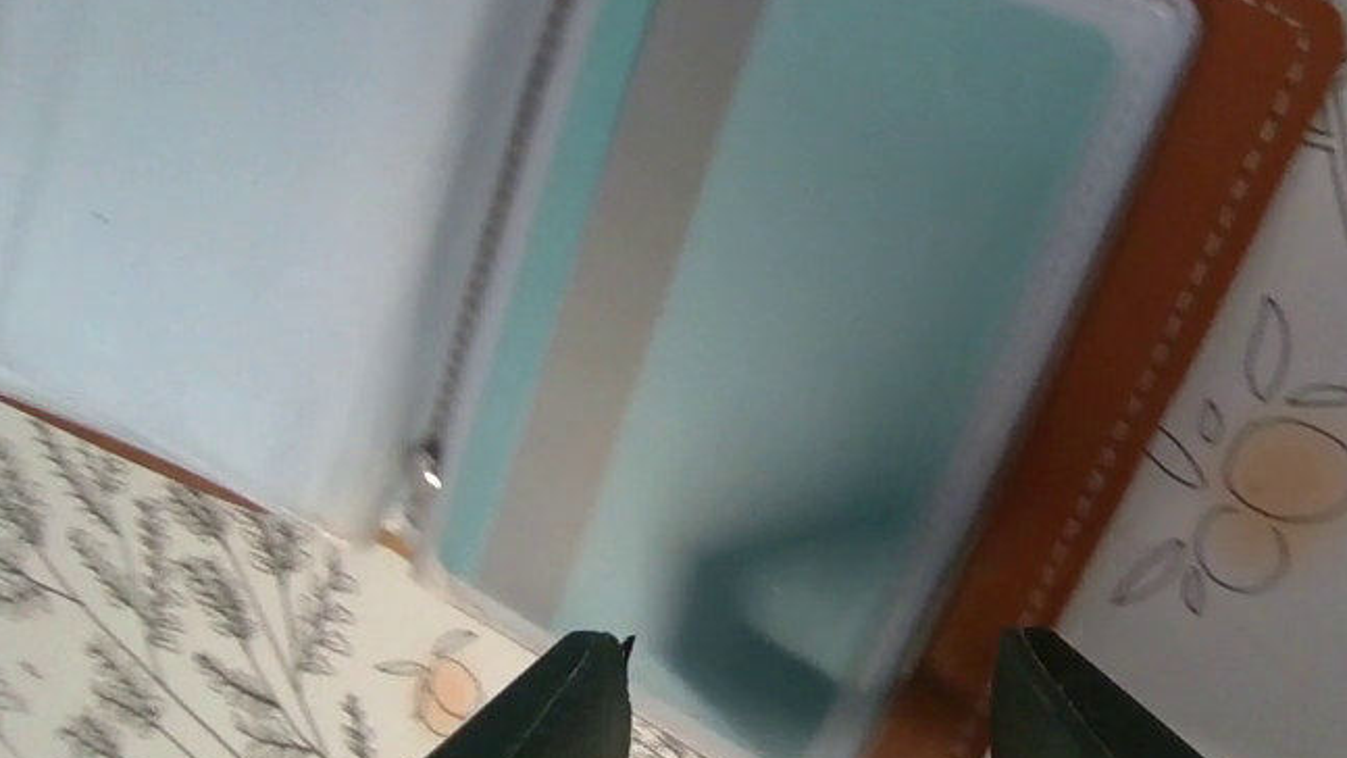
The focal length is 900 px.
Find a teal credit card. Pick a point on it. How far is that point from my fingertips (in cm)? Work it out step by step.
Where the fingertips would meet: pixel (821, 680), depth ≈ 9.5 cm
Teal credit card: pixel (758, 369), depth ≈ 9.8 cm
Ahead = object depth - fingertip depth = 9.8 - 9.5 = 0.3 cm
Right of the fingertips ≈ -0.7 cm
Down from the fingertips ≈ -3.3 cm
Total distance = sqrt(ahead^2 + right^2 + down^2) = sqrt(0.3^2 + (-0.7)^2 + (-3.3)^2) = 3.4 cm
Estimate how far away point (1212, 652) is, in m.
0.10
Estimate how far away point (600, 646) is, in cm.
8.8
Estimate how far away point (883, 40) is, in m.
0.09
